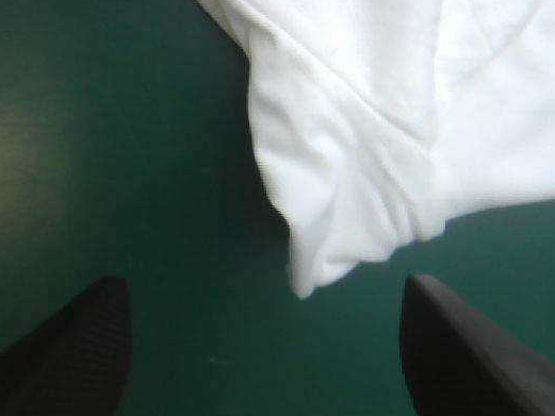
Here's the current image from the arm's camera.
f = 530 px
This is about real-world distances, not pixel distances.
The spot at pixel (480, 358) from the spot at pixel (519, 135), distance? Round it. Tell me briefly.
Approximately 11cm.
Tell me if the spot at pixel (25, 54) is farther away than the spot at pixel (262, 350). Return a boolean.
False
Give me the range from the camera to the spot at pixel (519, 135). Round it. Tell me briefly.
Around 17cm.
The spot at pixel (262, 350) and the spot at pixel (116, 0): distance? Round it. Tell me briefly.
Approximately 14cm.
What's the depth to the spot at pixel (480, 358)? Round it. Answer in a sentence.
The spot at pixel (480, 358) sits about 9cm away.
